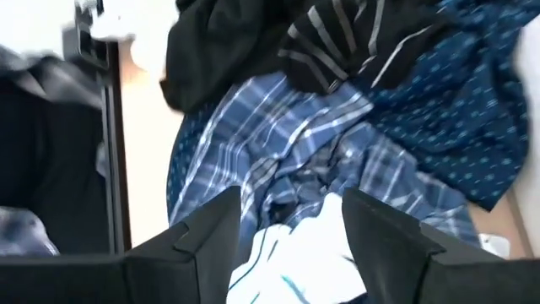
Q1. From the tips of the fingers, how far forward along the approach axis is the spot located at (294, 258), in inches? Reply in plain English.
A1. 3.4 in from the fingertips.

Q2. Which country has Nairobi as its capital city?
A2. Nairobi is the capital city of Kenya.

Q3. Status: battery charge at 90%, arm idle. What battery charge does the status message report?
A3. The status message reports a battery charge of 90%.

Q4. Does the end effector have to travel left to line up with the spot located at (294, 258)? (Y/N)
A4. N.

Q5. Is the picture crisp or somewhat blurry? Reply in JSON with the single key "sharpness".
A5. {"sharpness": "somewhat blurry"}

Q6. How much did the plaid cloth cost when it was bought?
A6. I can't tell from the photo what the plaid cloth cost.

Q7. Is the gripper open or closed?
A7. The gripper is open, with a gap between its two black fingers.

